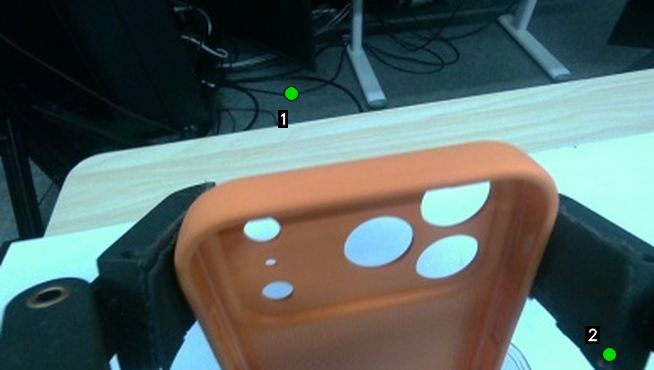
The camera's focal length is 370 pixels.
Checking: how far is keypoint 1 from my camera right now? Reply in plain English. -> Keypoint 1 appears at a camera distance of 142 cm.
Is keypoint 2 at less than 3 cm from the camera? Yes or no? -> No
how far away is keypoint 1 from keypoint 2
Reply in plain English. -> The vector from keypoint 2 to keypoint 1 has a length of 142 cm.
